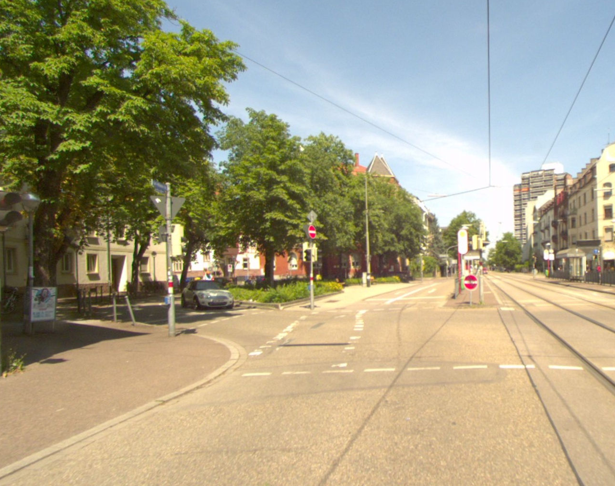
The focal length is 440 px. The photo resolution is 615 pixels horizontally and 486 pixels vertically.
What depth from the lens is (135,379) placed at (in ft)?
27.2

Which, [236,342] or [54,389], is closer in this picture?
[54,389]

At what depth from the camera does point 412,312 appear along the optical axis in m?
16.3

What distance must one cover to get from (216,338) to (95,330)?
4.36m

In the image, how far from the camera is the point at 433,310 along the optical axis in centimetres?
1612

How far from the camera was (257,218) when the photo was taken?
1139 inches

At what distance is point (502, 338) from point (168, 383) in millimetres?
6728

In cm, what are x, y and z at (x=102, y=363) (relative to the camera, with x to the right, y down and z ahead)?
(-373, 238, 963)

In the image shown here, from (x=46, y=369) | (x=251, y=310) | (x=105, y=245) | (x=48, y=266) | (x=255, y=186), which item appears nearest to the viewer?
(x=46, y=369)

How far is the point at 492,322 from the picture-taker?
39.8 ft

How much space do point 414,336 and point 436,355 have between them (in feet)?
9.19

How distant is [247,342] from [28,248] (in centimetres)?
892

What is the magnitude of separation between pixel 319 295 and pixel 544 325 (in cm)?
1731

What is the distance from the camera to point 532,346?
8016mm

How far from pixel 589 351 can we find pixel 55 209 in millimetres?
16978

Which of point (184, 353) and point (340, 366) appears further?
point (184, 353)

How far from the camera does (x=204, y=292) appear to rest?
22.7m

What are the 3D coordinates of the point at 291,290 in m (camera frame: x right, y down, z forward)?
(-0.52, 2.57, 24.09)

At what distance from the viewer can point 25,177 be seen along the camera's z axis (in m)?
17.2

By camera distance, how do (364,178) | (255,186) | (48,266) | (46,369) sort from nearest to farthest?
(46,369) < (48,266) < (255,186) < (364,178)

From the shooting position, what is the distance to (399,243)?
51861mm

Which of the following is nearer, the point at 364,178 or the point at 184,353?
the point at 184,353

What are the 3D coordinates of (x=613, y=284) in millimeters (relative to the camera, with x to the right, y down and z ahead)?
(19233, 2499, 23499)
